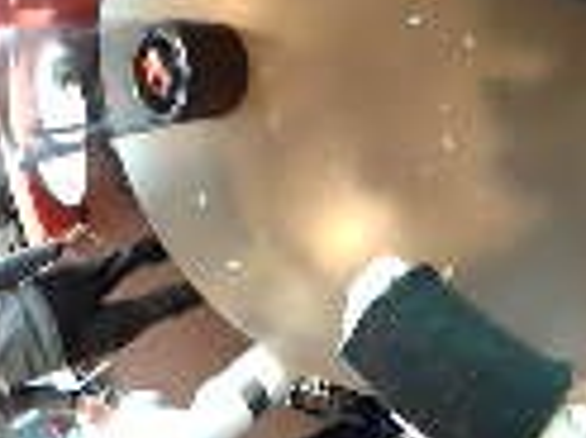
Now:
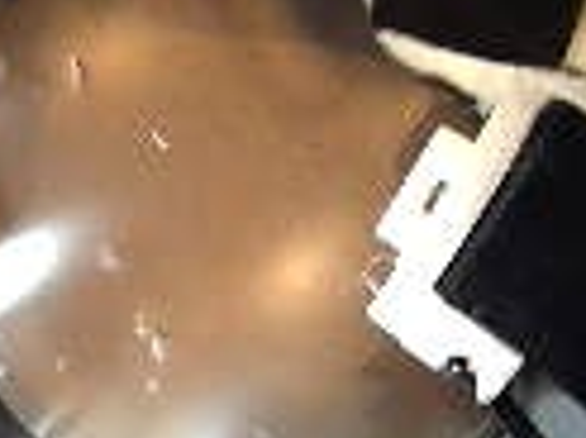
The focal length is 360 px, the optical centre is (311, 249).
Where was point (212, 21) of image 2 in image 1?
[526, 53]
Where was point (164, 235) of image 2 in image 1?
[484, 104]
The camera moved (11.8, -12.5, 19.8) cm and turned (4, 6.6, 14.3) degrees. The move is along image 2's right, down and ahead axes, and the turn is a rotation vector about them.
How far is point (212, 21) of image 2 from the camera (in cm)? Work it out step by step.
Match in image 1: (526, 53)
Lens distortion: too large to triangulate
Estimated depth ≈ 6.1 cm
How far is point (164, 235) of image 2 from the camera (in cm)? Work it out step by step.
Match in image 1: (484, 104)
Lens distortion: too large to triangulate
Estimated depth ≈ 9.2 cm
